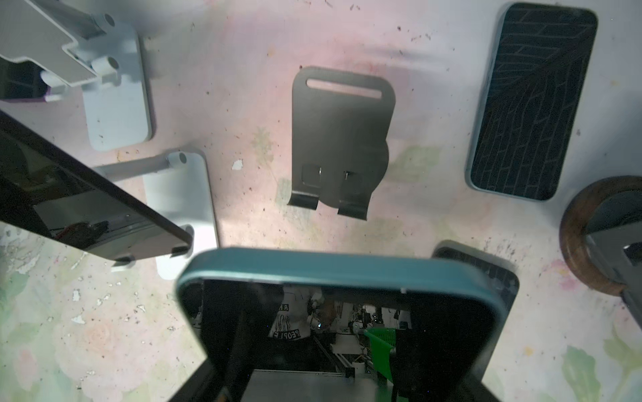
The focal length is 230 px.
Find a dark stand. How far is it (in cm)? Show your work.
Position in the image: (342, 139)
Edge pixels: (292, 137), (388, 149)
Apparent size = sqrt((388 - 292)**2 + (149 - 137)**2) = 97 px
Physical size ~ 5.9 cm
Depth = focal length * physical size / apparent size = 230 * 5.9 / 97 = 14.0 cm
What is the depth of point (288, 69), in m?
0.217
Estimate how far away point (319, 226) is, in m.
0.217
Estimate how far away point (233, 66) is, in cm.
22.2
